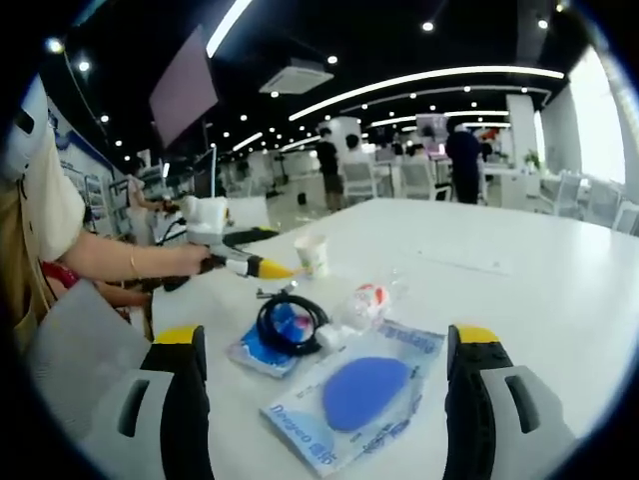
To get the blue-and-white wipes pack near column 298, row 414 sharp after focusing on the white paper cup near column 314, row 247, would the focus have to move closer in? Yes.
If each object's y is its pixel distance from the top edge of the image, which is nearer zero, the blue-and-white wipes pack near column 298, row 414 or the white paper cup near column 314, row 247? The white paper cup.
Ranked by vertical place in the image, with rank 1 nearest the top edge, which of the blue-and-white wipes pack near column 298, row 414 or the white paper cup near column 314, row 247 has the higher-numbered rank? The blue-and-white wipes pack.
